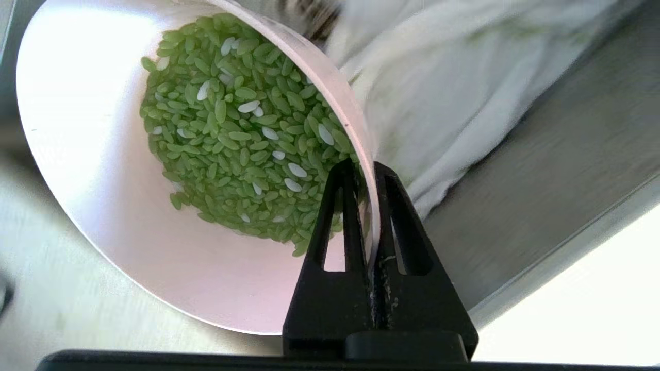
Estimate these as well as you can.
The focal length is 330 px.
### Tell me by how much the spot at pixel x=565, y=111 is farther from the camera than the white bowl at x=103, y=205. Reply in plain English.
The depth gap between the white bowl at x=103, y=205 and the farther spot at pixel x=565, y=111 is 15.9 cm.

### What's the depth of the spot at pixel x=73, y=139 in this frame? Reply in plain English.
Along the camera's viewing axis, the spot at pixel x=73, y=139 is 15.3 cm out.

### Which is nearer to us in this shot, the spot at pixel x=443, y=31 or the spot at pixel x=495, y=314? Reply in plain English.
Looking at the spot at pixel x=443, y=31 and the spot at pixel x=495, y=314, what sits nearer the lens is the spot at pixel x=495, y=314.

### Depth reading at the spot at pixel x=111, y=141? Reply in plain English.
The camera is separated from the spot at pixel x=111, y=141 by 16.6 cm.

### Tell me the distance from the viewpoint to the spot at pixel x=492, y=52. Reply in plain English.
The z-distance from the camera to the spot at pixel x=492, y=52 is 36.6 cm.

### Compute the norm of the vector from the white bowl at x=103, y=205 to the spot at pixel x=565, y=111. Reply in plain English.
The distance separating the white bowl at x=103, y=205 and the spot at pixel x=565, y=111 is roughly 38.6 cm.

### Depth to the spot at pixel x=442, y=117, please. Reply in plain English.
The estimated depth of the spot at pixel x=442, y=117 from the camera is 39.5 cm.

